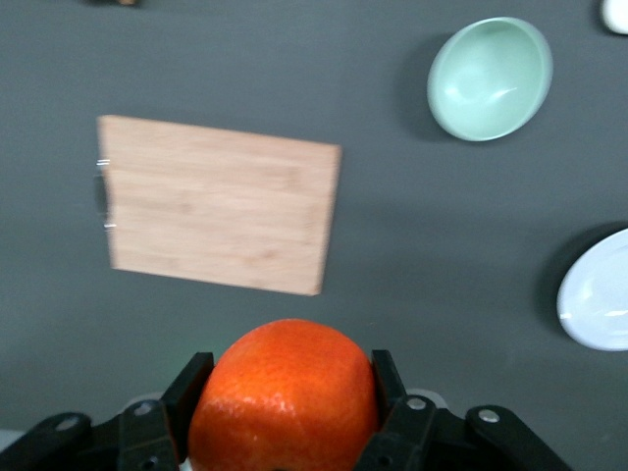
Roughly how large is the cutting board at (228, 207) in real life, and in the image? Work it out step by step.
Real size ≈ 33.7 cm
Edge pixels: (107, 191), (330, 221)
Size in pixels = √((330 − 107)² + (221 − 191)²) = 225 px
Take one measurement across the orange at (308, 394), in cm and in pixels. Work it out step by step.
Real size ≈ 5.7 cm
Edge pixels: (202, 394), (374, 394)
Size in pixels = 374 − 202 = 172 px
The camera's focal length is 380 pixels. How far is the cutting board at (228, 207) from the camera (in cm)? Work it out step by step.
Depth = focal length × real size / size in pixels = 380 × 33.7 / 225 = 56.9 cm
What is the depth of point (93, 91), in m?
0.521
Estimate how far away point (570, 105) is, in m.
0.504
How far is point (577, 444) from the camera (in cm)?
73.0
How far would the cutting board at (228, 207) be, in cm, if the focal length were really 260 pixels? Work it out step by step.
Depth = focal length × real size / size in pixels = 260 × 33.7 / 225 = 38.9 cm
